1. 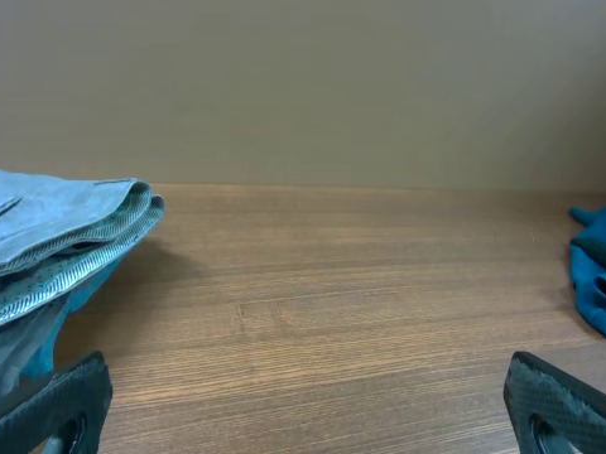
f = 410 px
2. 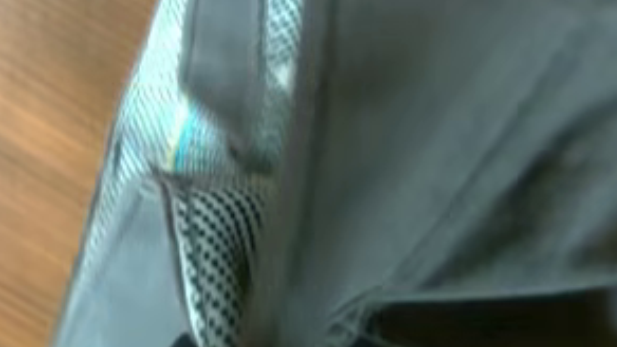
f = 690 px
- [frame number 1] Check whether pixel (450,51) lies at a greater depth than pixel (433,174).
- No
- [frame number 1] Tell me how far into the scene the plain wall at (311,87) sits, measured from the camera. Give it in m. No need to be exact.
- Roughly 0.58 metres
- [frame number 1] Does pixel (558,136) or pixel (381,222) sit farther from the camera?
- Pixel (558,136)
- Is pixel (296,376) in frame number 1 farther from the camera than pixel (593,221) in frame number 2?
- Yes
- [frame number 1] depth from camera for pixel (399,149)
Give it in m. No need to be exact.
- Roughly 0.67 metres
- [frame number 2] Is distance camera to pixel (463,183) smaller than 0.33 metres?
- Yes
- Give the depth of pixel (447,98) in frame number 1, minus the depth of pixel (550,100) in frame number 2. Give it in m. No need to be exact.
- 0.42 metres
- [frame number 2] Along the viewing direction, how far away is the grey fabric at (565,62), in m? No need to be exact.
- Roughly 0.22 metres
